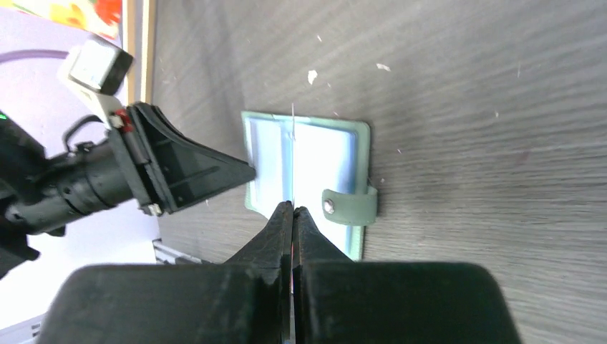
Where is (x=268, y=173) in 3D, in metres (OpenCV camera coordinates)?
(-0.029, -0.003, 0.290)

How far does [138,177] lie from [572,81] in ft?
0.890

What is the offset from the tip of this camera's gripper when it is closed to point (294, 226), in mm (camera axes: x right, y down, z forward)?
(1, 1, -35)

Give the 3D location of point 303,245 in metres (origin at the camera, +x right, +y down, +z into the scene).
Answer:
(0.001, 0.021, 0.093)

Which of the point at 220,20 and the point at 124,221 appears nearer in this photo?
the point at 220,20

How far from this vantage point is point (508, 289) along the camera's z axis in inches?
5.91

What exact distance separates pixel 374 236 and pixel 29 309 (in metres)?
0.738

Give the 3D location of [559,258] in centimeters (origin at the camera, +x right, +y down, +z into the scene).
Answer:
(11.2, 3.6, 13.2)

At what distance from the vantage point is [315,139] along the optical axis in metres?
0.233

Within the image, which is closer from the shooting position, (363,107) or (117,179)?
(363,107)

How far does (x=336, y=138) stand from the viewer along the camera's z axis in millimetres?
216

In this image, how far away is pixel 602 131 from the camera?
0.377 ft

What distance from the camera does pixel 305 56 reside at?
0.227m

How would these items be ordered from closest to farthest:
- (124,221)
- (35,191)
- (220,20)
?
(35,191) → (220,20) → (124,221)

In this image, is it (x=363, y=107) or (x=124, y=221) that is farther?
(x=124, y=221)

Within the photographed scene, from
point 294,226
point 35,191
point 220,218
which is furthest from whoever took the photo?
point 220,218

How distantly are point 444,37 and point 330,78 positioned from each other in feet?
0.261

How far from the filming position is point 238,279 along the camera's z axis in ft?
0.114

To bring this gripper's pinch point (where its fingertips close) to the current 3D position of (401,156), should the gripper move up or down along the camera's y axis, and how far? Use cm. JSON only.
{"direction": "up", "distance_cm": 2.9}

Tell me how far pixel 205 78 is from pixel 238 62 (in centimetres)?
7.8

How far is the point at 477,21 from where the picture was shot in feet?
0.456

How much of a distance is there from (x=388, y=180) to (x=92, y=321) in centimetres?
17.8

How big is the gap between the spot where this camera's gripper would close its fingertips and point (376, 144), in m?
0.077

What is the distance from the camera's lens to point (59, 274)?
634 mm

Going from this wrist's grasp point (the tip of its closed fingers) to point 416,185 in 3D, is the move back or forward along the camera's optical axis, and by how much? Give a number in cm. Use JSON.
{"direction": "forward", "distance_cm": 2.8}

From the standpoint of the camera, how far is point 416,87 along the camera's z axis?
167 mm

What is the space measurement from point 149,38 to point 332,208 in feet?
1.449
